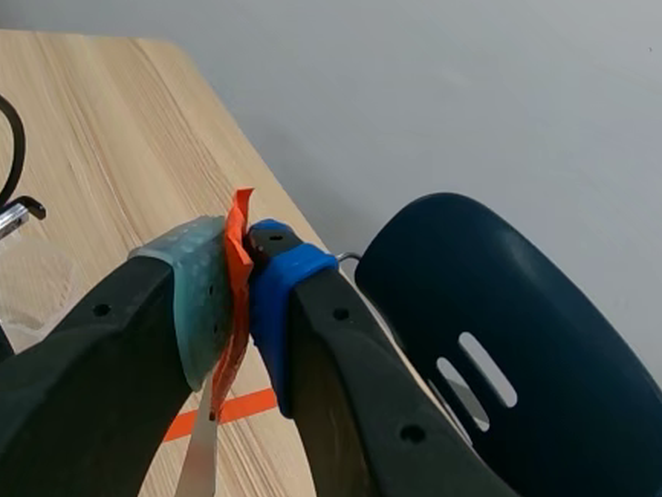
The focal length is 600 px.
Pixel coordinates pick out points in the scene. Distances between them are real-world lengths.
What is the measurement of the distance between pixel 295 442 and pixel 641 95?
89.1cm

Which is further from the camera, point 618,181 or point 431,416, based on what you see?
point 618,181

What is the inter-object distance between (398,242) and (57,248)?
0.445 m

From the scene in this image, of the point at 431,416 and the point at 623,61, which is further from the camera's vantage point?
the point at 623,61

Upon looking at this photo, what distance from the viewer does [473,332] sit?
0.790 metres

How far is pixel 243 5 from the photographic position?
3.706 ft

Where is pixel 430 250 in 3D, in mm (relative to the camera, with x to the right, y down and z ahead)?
(132, 2, 810)

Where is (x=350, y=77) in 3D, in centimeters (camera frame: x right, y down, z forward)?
(3.8, -33.4, 116.1)

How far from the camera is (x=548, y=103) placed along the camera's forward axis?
3.605ft

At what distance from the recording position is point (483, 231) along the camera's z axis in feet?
2.539

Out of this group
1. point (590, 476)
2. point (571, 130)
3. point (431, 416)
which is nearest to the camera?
point (431, 416)

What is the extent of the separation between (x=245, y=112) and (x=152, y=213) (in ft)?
2.141

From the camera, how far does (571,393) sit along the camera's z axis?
2.301ft

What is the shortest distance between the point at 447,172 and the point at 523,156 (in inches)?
5.88

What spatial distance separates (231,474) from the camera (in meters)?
0.486

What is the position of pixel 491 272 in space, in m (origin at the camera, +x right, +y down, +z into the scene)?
(0.201, 0.030, 0.769)

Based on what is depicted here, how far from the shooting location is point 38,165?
653 millimetres

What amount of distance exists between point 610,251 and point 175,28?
100.2cm

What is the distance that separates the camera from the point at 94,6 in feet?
3.961

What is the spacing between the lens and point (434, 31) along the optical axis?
3.520 feet

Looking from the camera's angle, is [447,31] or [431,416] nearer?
[431,416]

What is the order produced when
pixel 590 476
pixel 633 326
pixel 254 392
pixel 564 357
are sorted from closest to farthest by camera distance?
pixel 254 392 < pixel 590 476 < pixel 564 357 < pixel 633 326

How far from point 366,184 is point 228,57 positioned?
39.1 centimetres
